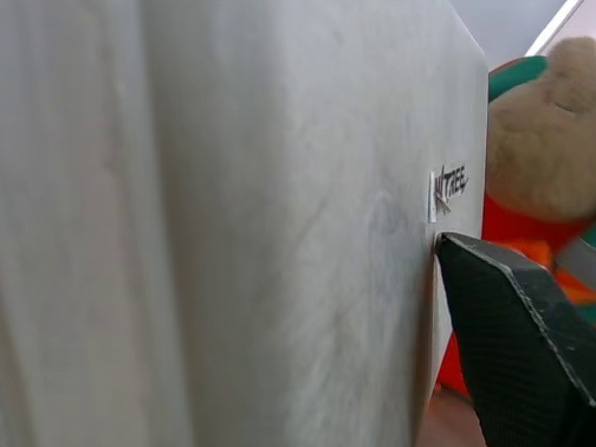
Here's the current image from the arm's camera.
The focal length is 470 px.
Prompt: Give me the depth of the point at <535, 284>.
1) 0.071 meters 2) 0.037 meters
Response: 1

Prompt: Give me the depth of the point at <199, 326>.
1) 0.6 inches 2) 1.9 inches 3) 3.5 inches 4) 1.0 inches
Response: 2

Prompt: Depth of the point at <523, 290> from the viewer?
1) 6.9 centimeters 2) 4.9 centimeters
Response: 1

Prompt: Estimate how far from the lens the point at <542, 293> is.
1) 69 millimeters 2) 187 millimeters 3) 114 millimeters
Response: 1

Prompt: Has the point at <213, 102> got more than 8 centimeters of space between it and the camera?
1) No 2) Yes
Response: 1

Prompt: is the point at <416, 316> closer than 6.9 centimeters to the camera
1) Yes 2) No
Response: 2

